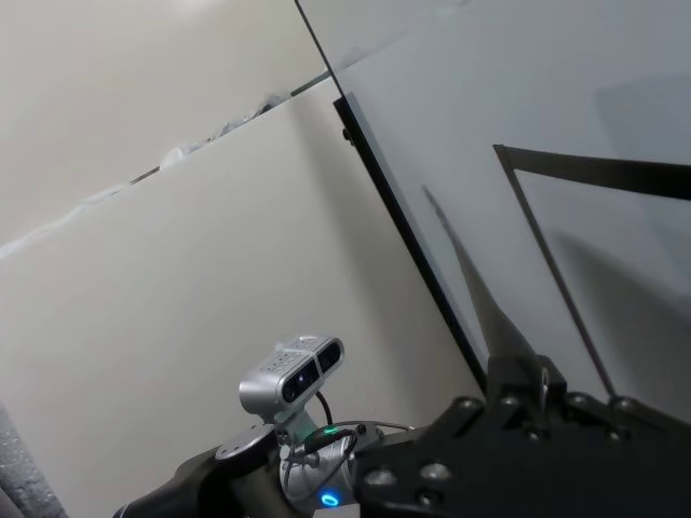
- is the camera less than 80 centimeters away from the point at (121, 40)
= no
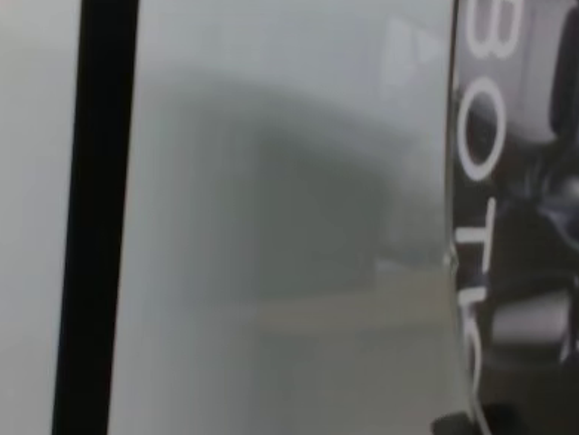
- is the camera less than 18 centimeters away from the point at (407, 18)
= no
